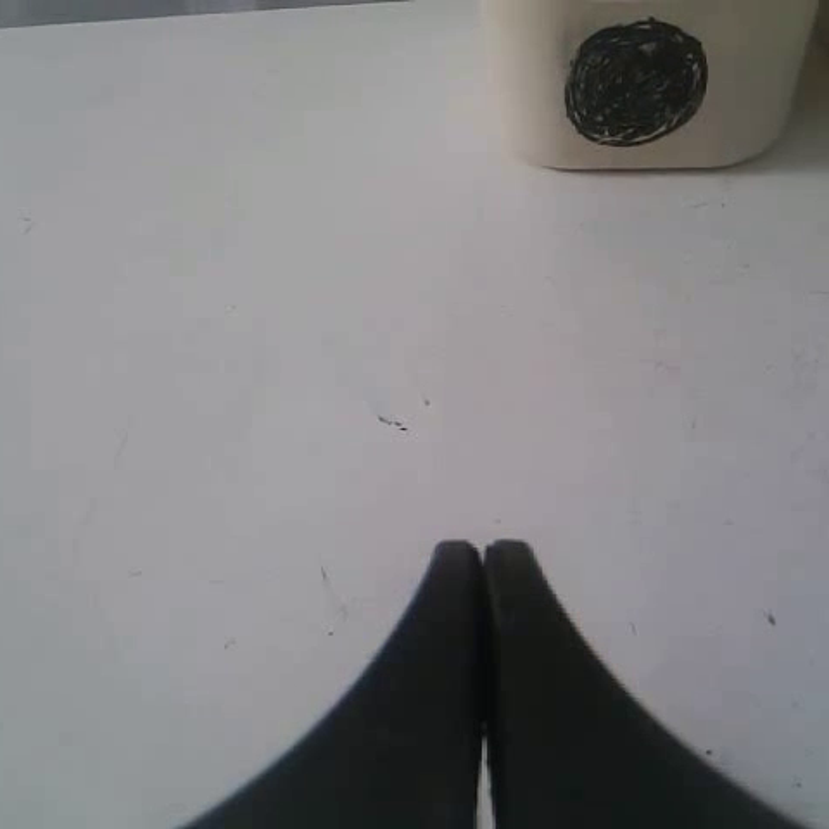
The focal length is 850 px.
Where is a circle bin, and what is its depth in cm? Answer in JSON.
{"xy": [646, 88], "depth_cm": 41.5}
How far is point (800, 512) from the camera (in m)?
0.286
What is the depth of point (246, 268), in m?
0.414
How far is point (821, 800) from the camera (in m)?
0.218
